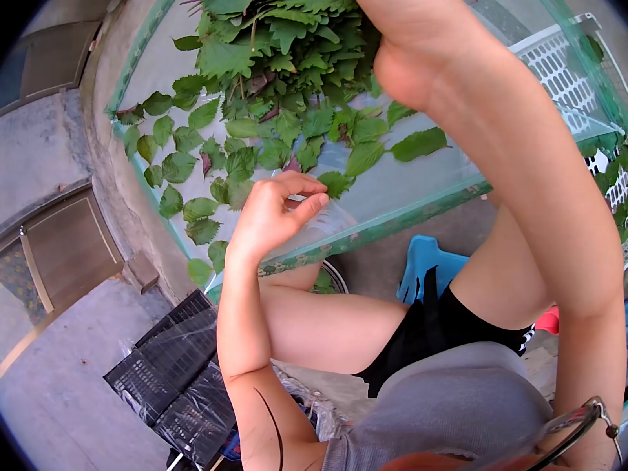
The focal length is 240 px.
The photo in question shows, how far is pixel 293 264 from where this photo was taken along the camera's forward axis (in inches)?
13.18

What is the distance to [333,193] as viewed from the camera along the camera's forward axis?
31.5 cm

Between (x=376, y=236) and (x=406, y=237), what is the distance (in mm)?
540

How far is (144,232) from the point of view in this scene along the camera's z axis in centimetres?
151.3

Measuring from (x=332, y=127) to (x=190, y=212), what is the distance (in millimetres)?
337

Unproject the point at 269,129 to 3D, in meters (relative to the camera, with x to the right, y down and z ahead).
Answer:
(-0.092, -0.215, 0.451)

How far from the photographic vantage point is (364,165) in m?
0.305

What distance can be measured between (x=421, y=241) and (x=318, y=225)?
0.517 metres

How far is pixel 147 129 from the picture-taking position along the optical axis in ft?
1.370

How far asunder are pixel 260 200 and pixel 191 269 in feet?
1.069

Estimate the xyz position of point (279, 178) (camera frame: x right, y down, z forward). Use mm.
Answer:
(-41, -68, 280)

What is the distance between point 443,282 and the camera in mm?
514

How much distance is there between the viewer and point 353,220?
267 millimetres

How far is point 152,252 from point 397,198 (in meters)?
1.931

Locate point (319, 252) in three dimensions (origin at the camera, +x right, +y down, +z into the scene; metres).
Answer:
(0.007, 0.022, 0.304)

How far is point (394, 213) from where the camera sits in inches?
9.00

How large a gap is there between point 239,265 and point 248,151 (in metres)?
0.288

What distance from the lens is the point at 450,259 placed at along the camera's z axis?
0.590 m
